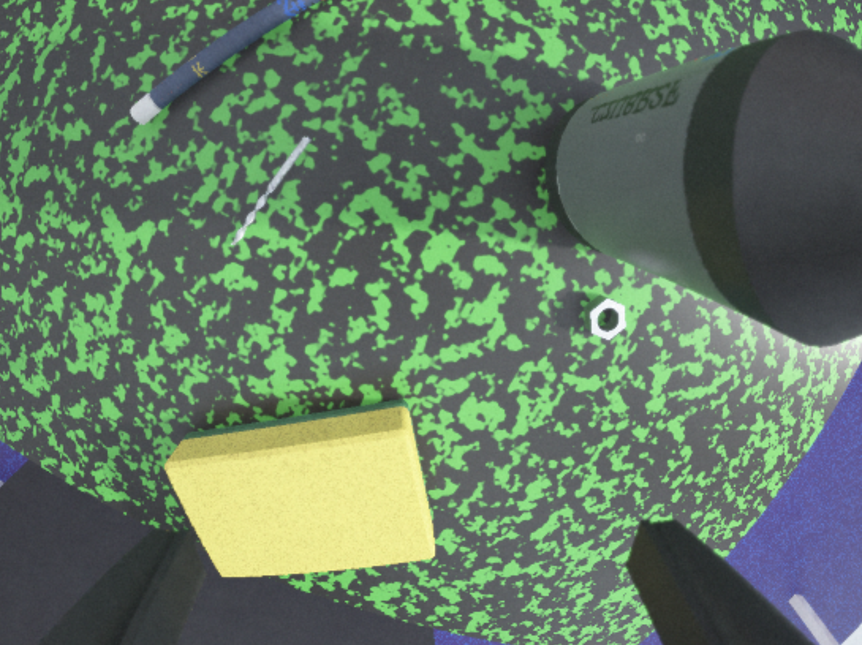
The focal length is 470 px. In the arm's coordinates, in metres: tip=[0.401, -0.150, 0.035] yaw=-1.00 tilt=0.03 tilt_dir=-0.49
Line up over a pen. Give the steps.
Pen: at (231, 46)
Going straight down, the gripper lands at: (405, 363)
Error right in the image: about -0.064 m
Error up in the image: about 0.134 m
Image right, in the arm's axes = (cos(yaw), sin(yaw)) = (cos(-1.00), sin(-1.00)) = (0.540, -0.841)
Image up, in the arm's axes = (-sin(yaw), cos(yaw)) = (0.841, 0.540)
Move = error right * image right + error up * image up = -0.064 * (0.540, -0.841) + 0.134 * (0.841, 0.540) = (0.078, 0.126) m
Target = tip + move = (0.401, -0.150) + (0.078, 0.126) = (0.479, -0.024) m
Distance to move = sqrt(0.078^2 + 0.126^2) = 0.148 m
Lined up to begin with (within 0.02 m)? 0.148 >= 0.02, so no
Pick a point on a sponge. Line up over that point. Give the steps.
Sponge: at (307, 492)
Going straight down, the gripper lands at: (405, 363)
Error right in the image: about -0.043 m
Error up in the image: about -0.045 m
Image right, in the arm's axes = (cos(yaw), sin(yaw)) = (cos(-1.00), sin(-1.00)) = (0.540, -0.841)
Image up, in the arm's axes = (-sin(yaw), cos(yaw)) = (0.841, 0.540)
Move = error right * image right + error up * image up = -0.043 * (0.540, -0.841) + (-0.045) * (0.841, 0.540) = (-0.061, 0.012) m
Target = tip + move = (0.401, -0.150) + (-0.061, 0.012) = (0.340, -0.138) m
Distance to move = sqrt((-0.061)^2 + 0.012^2) = 0.062 m
Lined up to begin with (within 0.02 m)? 0.062 >= 0.02, so no
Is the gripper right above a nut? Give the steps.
Nut: at (614, 318)
Going straight down, the gripper lands at: (405, 363)
Error right in the image: about 0.091 m
Error up in the image: about 0.020 m
Image right, in the arm's axes = (cos(yaw), sin(yaw)) = (cos(-1.00), sin(-1.00)) = (0.540, -0.841)
Image up, in the arm's axes = (-sin(yaw), cos(yaw)) = (0.841, 0.540)
Move = error right * image right + error up * image up = 0.091 * (0.540, -0.841) + 0.020 * (0.841, 0.540) = (0.066, -0.066) m
Target = tip + move = (0.401, -0.150) + (0.066, -0.066) = (0.467, -0.216) m
Distance to move = sqrt(0.066^2 + (-0.066)^2) = 0.093 m
Lined up (within 0.02 m)? 0.093 >= 0.02, so no
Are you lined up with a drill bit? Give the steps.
Drill bit: at (272, 185)
Going straight down, the gripper lands at: (405, 363)
Error right in the image: about -0.050 m
Error up in the image: about 0.076 m
Image right, in the arm's axes = (cos(yaw), sin(yaw)) = (cos(-1.00), sin(-1.00)) = (0.540, -0.841)
Image up, in the arm's axes = (-sin(yaw), cos(yaw)) = (0.841, 0.540)
Move = error right * image right + error up * image up = -0.050 * (0.540, -0.841) + 0.076 * (0.841, 0.540) = (0.037, 0.083) m
Target = tip + move = (0.401, -0.150) + (0.037, 0.083) = (0.438, -0.067) m
Distance to move = sqrt(0.037^2 + 0.083^2) = 0.091 m
Lined up (within 0.02 m)? 0.091 >= 0.02, so no
